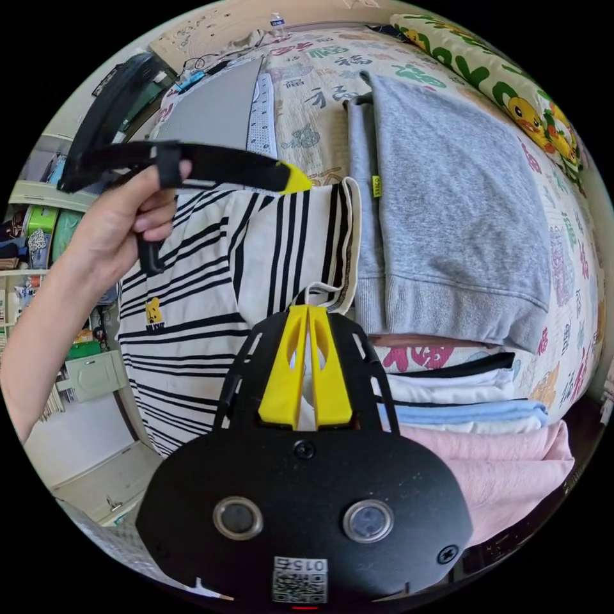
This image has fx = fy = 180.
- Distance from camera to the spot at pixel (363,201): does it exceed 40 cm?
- No
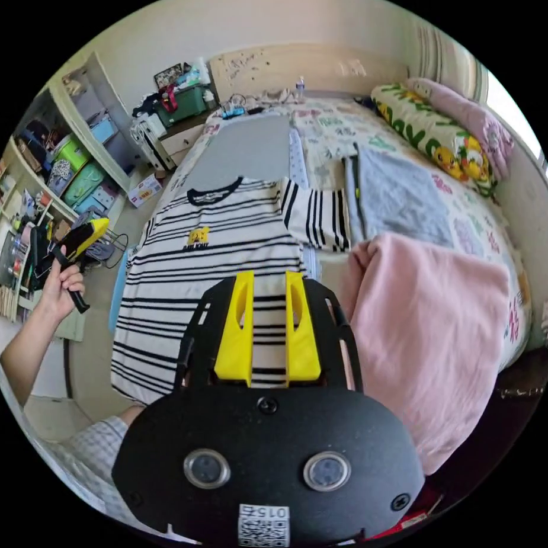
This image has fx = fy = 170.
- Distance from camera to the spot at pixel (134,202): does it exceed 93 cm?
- Yes
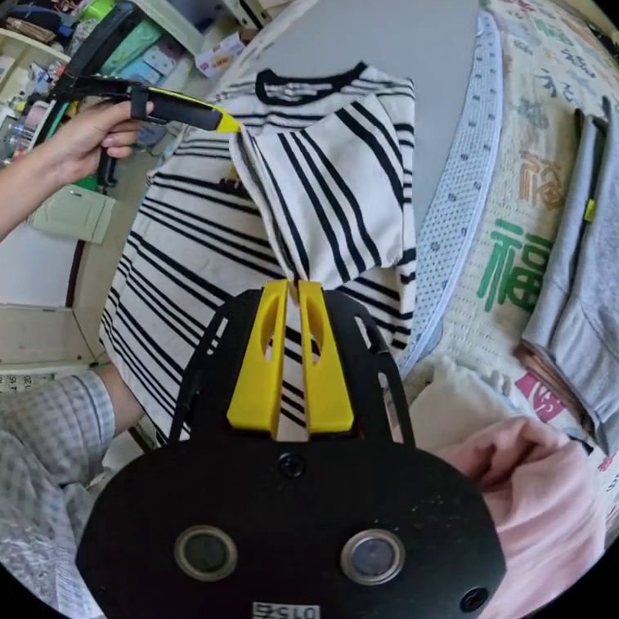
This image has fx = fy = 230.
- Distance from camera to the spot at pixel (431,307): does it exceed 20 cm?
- Yes
